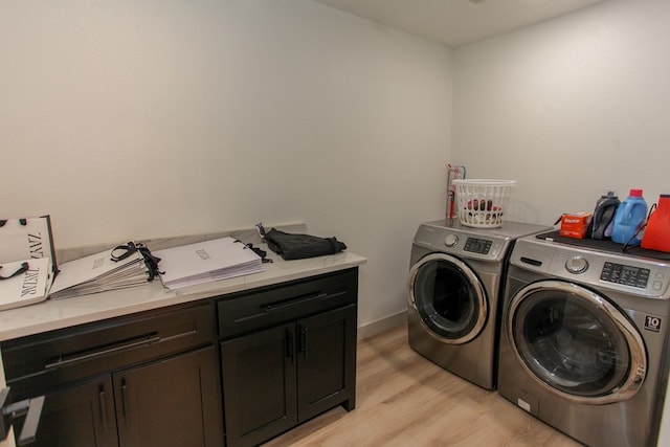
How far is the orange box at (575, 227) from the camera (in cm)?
187.7
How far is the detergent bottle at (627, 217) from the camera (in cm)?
170.0
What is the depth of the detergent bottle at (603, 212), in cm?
181.7
